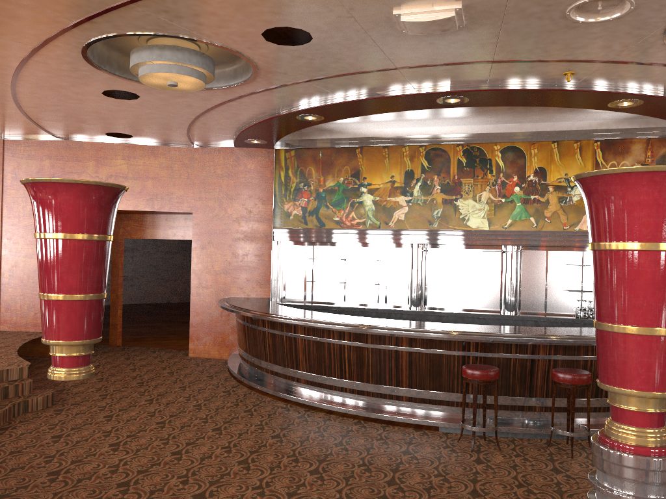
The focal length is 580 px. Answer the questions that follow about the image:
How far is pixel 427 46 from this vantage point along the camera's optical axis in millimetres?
4984

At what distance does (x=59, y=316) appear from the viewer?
2.15 meters

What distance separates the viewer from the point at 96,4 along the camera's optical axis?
4317mm

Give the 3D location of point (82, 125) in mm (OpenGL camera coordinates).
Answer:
(-3710, 1952, -8534)

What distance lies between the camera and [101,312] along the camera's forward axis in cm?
225

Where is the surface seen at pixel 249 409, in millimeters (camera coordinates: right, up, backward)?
(-950, -1732, -6557)

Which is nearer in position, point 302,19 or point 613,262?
point 613,262

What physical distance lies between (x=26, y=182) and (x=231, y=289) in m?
7.55

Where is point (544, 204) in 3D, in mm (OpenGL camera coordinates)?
(3119, 784, -8498)

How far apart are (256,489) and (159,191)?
21.4 feet

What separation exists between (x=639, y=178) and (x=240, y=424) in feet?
17.0

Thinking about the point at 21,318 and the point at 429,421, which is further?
the point at 21,318

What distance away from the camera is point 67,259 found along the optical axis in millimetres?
2136

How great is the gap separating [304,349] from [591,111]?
16.3 ft

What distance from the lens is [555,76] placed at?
570 centimetres

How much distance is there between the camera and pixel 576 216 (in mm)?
8380

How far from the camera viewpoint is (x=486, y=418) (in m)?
6.00

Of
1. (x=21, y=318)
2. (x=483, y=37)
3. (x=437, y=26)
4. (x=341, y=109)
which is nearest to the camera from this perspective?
(x=437, y=26)

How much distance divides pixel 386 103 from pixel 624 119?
12.4 feet

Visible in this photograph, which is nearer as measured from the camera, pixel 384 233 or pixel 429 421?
pixel 429 421

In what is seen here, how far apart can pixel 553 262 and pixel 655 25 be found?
4.70 metres

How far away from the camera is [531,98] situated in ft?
20.5

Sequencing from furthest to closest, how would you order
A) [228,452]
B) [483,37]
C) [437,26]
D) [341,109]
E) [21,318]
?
[21,318], [341,109], [228,452], [483,37], [437,26]
